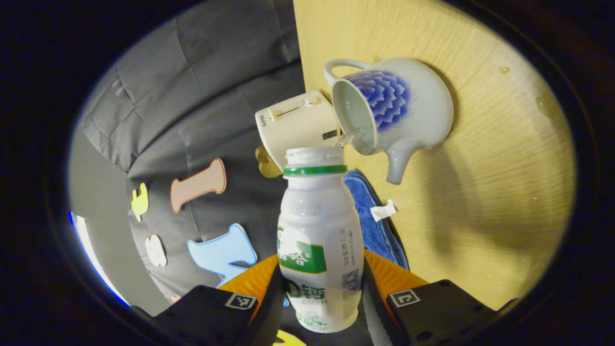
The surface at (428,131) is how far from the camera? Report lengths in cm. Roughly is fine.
8 centimeters.

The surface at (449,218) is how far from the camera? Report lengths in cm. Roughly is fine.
13 centimeters.

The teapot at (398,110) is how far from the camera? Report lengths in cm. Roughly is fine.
8 centimeters.

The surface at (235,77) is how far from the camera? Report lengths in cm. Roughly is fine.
48 centimeters.

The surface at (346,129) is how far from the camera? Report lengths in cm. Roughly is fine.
15 centimeters.

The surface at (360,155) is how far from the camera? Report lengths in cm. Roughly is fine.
32 centimeters.

